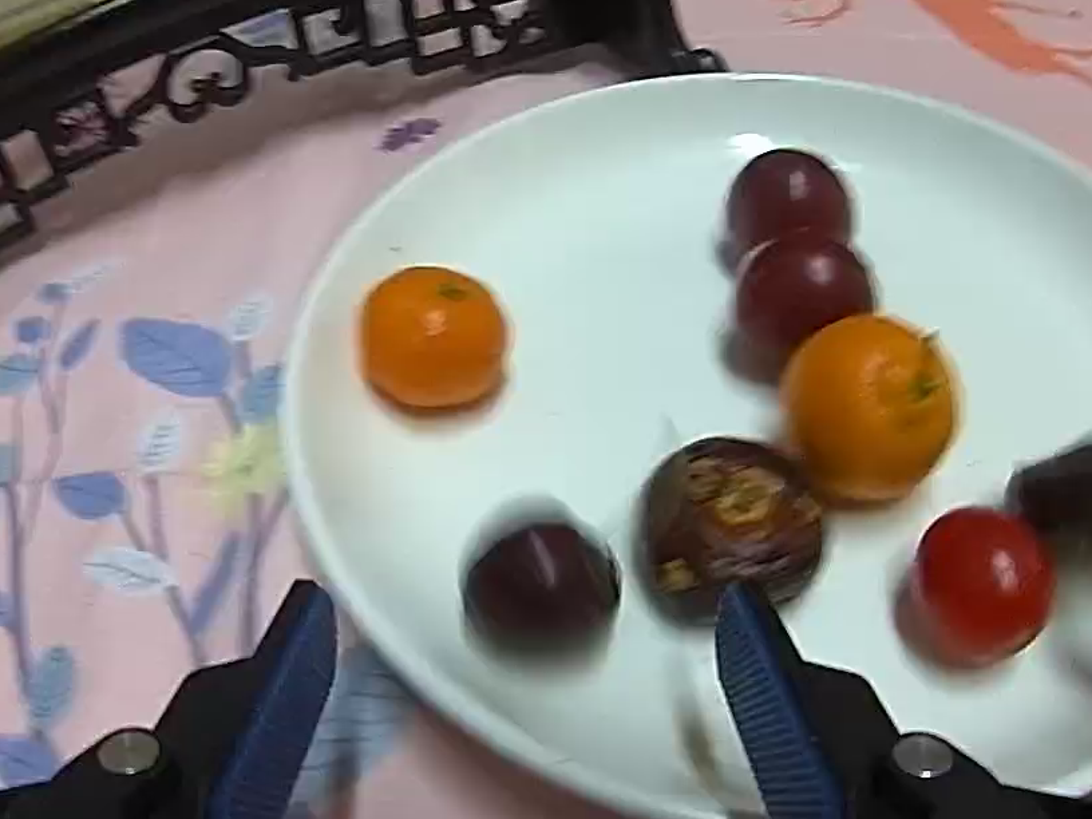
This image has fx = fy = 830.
Please work out how wide the smaller orange at column 428, row 323 is.
Answer: About 1.4 inches
Say the depth of the white plate.
Answer: About 10.4 inches
Please tell me the depth of the smaller orange at column 428, row 323 as seen from the camera.
Answer: About 7.7 inches
